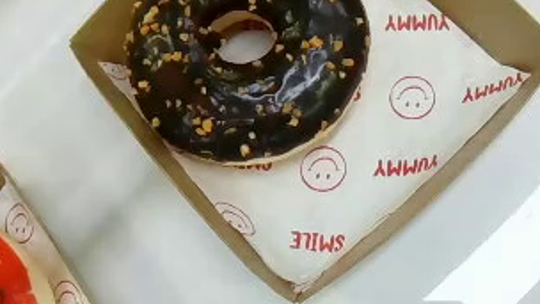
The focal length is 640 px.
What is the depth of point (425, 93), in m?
0.237
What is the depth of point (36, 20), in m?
0.279
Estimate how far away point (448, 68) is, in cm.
23.6
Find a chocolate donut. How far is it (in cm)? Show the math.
Pixel: (221, 111)
Edge pixels: (130, 67), (366, 28)
Span in the image = sqrt((366 - 130)**2 + (67 - 28)**2) = 239 px
Real span ~ 9.1 cm
Depth = focal length * real span / span in the image = 640 * 9.1 / 239 = 24.4 cm
